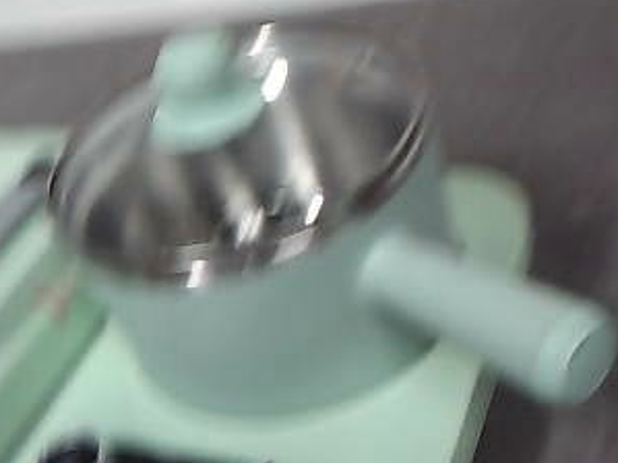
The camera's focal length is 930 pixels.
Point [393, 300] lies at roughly 0.328 meters from the camera.
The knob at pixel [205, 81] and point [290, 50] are 0.067 meters apart.
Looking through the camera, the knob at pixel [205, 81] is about 0.344 meters away.
